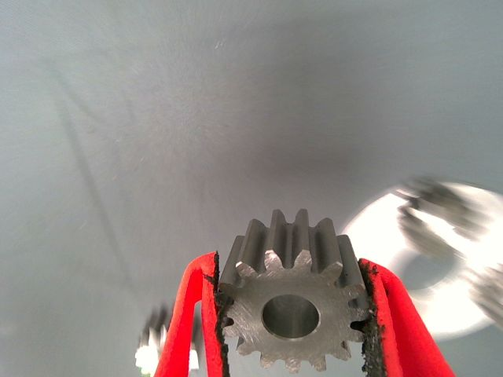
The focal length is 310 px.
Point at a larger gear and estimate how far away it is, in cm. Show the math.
Location: (292, 282)
Edges: (229, 296), (363, 284)
Apparent size = sqrt((363 - 229)**2 + (296 - 284)**2) = 135 px
Real size ~ 3.4 cm
Depth = focal length * real size / apparent size = 310 * 3.4 / 135 = 7.8 cm
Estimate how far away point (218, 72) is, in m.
0.176
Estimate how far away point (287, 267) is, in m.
0.075
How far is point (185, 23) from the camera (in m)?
0.166
